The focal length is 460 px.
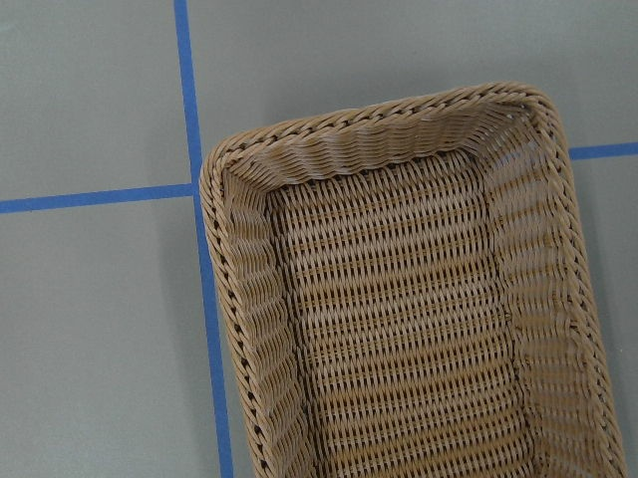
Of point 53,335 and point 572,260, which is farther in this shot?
point 53,335

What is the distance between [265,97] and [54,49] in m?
0.172

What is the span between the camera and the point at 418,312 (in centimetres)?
36.4

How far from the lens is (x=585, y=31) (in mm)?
379

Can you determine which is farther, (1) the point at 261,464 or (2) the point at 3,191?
(2) the point at 3,191

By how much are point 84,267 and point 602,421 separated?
39.7cm

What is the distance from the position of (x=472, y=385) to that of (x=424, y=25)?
11.49 inches

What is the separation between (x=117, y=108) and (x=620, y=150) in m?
0.410

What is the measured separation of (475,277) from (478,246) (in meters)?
0.025

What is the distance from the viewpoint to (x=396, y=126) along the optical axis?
32.0 cm

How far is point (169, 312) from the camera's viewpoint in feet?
1.214

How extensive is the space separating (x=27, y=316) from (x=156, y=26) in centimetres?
25.3

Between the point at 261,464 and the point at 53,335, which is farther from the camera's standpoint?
the point at 53,335

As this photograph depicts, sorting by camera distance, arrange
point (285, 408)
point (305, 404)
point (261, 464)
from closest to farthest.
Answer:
point (261, 464) < point (285, 408) < point (305, 404)

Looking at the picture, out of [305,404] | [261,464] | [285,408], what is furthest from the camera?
[305,404]

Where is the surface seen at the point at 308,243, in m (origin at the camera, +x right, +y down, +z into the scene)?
(-0.008, 0.002, 0.363)

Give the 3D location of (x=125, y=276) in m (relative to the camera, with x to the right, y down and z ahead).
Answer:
(-0.155, 0.028, 0.369)

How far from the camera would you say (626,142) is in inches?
14.95

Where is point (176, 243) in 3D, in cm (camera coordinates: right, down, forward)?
(-11.4, 0.2, 37.0)

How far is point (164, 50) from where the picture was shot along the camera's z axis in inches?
14.53

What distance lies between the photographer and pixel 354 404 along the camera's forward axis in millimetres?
363

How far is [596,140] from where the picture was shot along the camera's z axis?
14.92 inches

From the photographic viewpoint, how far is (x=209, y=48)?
0.370m
